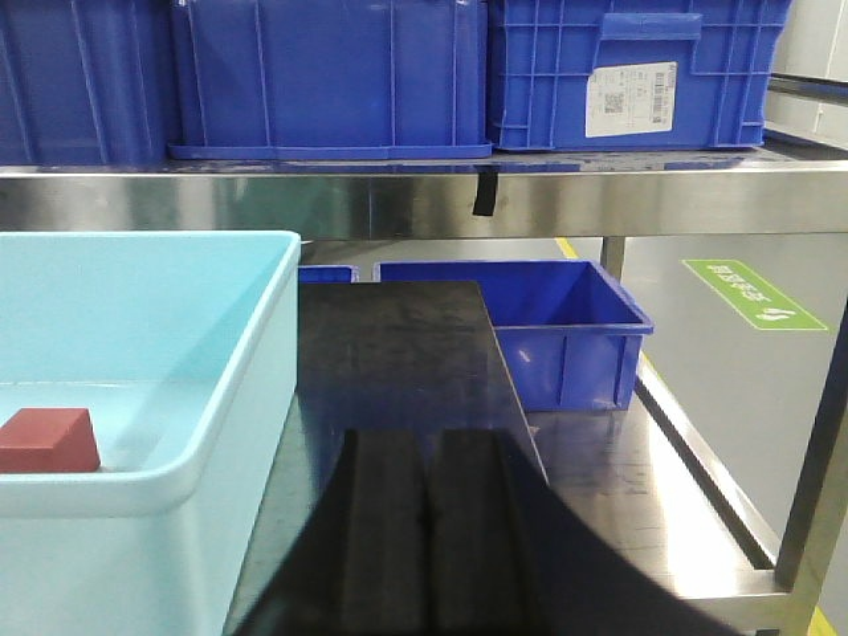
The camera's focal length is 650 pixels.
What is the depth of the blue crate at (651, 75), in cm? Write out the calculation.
Actual span ≈ 31.7 cm
Opposite edges: (490, 75), (769, 75)
Span in pixels = 769 - 490 = 279 px
Distance = focal length · actual span / span in pixels = 650 · 31.7 / 279 = 73.9 cm
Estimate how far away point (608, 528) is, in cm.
95.7
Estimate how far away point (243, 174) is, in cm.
55.7
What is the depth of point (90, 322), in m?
0.409
